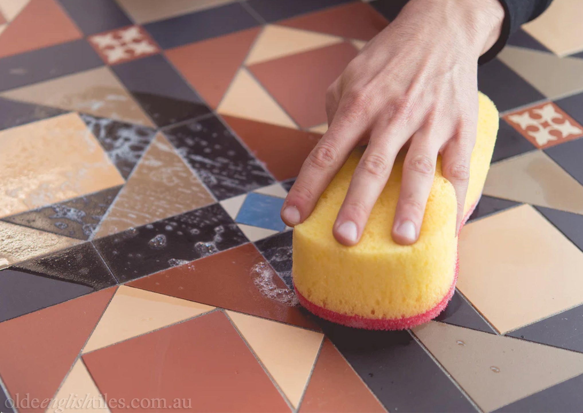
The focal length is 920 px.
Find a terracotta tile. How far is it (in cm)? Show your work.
Location: (231, 284)
Edge pixels: (128, 284), (317, 328)
Size in the image = √((317 − 128)² + (328 − 284)²) = 194 px
Actual size ≈ 12.6 cm
Distance from the camera = focal length × actual size ÷ size in the image = 920 × 12.6 ÷ 194 = 59.8 cm
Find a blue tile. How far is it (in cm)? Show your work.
Location: (262, 212)
Edge pixels: (241, 207), (285, 224)
Size in the image = √((285 − 241)² + (224 − 207)²) = 47 px
Actual size ≈ 3.4 cm
Distance from the camera = focal length × actual size ÷ size in the image = 920 × 3.4 ÷ 47 = 66.6 cm
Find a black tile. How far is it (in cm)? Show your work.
Location: (169, 242)
Edge pixels: (105, 259), (236, 226)
Size in the image = √((236 − 105)² + (259 − 226)²) = 135 px
Actual size ≈ 9.3 cm
Distance from the camera = focal length × actual size ÷ size in the image = 920 × 9.3 ÷ 135 = 63.4 cm
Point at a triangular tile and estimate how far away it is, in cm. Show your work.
Location: (140, 315)
Edge pixels: (85, 345), (213, 307)
Size in the image = √((213 − 85)² + (345 − 307)²) = 134 px
Actual size ≈ 8.4 cm
Distance from the camera = focal length × actual size ÷ size in the image = 920 × 8.4 ÷ 134 = 57.7 cm
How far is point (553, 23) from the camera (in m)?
0.864
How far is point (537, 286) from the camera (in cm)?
59.6
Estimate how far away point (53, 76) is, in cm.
79.2
